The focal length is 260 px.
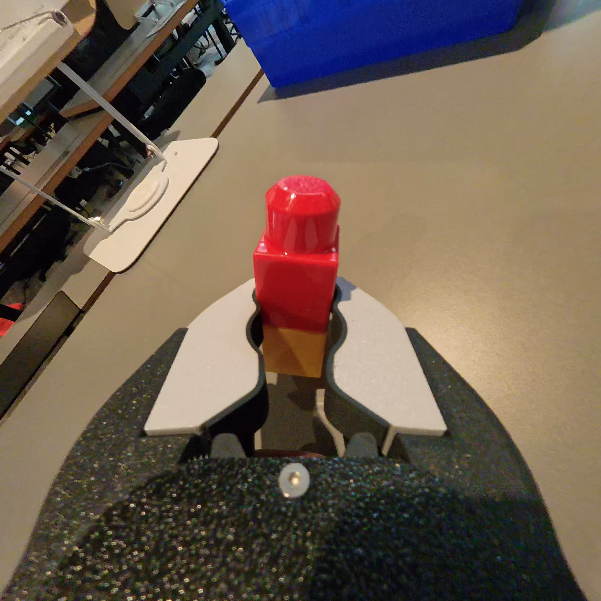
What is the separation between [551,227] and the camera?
14.1 cm

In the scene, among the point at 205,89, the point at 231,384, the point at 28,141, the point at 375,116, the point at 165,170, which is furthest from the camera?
the point at 28,141

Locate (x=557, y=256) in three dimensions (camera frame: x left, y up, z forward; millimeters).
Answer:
(-130, 22, 134)

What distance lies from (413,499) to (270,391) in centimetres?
12.7

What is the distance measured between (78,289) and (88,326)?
8.9cm

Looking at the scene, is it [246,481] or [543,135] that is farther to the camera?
[543,135]

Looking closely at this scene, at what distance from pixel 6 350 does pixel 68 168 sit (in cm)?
121.8

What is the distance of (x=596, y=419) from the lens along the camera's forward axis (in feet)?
0.338

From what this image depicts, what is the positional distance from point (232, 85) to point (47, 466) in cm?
55.6

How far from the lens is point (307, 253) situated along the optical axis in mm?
93

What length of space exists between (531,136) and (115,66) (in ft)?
6.583

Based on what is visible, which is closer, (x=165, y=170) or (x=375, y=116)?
(x=375, y=116)

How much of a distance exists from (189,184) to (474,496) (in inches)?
15.17

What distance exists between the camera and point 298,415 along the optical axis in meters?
0.152

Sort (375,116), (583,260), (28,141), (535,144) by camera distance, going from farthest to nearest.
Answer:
(28,141)
(375,116)
(535,144)
(583,260)

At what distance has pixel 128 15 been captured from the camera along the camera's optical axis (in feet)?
4.298

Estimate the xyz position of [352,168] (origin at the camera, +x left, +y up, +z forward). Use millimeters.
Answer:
(-44, 113, 226)

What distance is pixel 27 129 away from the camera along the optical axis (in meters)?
2.408

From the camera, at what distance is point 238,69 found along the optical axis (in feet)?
1.492

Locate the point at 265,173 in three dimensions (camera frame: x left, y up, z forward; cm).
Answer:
(3.8, 13.4, 28.0)

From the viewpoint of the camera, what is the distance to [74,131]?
53.44 inches

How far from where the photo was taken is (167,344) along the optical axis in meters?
0.086
